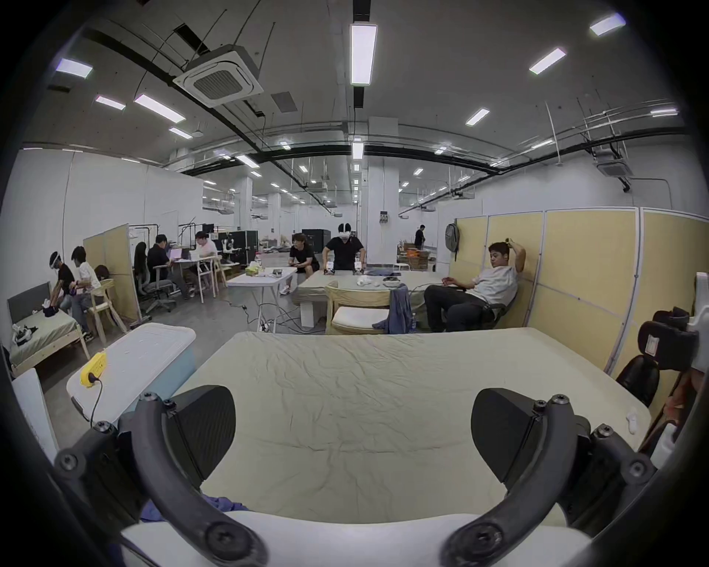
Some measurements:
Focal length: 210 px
the depth at the spot at [475, 256]?
around 2.57 m
In this picture, how far from the camera is the spot at [523, 298]?
around 1.61 m
Calculate the distance from the spot at [466, 189] to the spot at [475, 256].
around 7.72 m
In this image, which is closer: the spot at [523, 170] or the spot at [466, 189]?
the spot at [523, 170]
